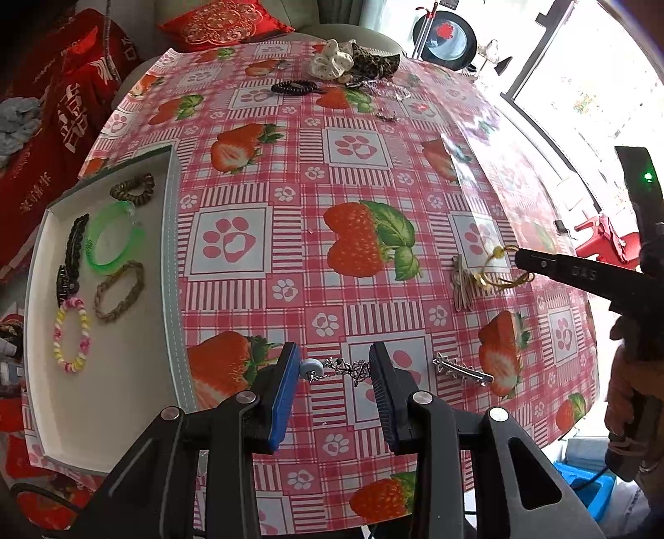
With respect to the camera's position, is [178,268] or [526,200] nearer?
[178,268]

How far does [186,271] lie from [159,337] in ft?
0.20

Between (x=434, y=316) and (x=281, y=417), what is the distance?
0.555 ft

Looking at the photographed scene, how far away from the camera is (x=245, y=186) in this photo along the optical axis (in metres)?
0.23

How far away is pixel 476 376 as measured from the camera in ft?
0.62

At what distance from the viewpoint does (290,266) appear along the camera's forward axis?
206 millimetres

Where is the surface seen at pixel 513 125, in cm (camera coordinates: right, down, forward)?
(159.5, -140.9, 153.4)

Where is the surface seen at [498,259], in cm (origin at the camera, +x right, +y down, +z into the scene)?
(18.1, -2.6, 24.2)

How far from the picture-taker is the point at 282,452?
6.22 inches

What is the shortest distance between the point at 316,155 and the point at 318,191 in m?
0.05

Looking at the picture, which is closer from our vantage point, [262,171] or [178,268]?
[178,268]

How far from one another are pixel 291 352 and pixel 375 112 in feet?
1.12

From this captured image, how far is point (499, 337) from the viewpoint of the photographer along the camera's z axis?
211 mm

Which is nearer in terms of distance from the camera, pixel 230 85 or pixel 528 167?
pixel 230 85

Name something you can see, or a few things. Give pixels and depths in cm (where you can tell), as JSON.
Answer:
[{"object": "pale bead", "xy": [313, 368], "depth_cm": 12.5}, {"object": "dark scrunchie", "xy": [133, 192], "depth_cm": 20.0}, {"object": "green bangle", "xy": [111, 240]}, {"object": "pastel twisted bracelet", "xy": [72, 336]}, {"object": "beige hair clip", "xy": [461, 284], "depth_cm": 22.4}, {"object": "brown braided band", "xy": [120, 290]}]

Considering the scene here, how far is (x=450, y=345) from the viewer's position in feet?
0.67

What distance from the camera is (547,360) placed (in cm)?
21.1

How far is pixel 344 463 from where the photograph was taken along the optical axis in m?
0.16
